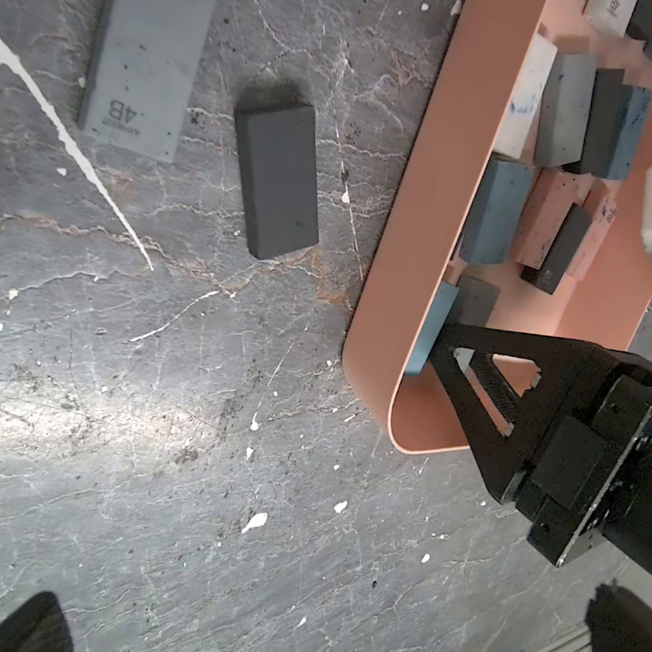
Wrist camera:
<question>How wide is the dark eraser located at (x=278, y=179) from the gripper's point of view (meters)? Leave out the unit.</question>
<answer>0.026</answer>
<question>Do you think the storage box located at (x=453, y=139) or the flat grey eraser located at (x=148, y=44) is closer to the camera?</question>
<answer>flat grey eraser</answer>
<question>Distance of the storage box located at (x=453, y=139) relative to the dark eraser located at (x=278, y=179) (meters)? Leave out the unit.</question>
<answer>0.066</answer>
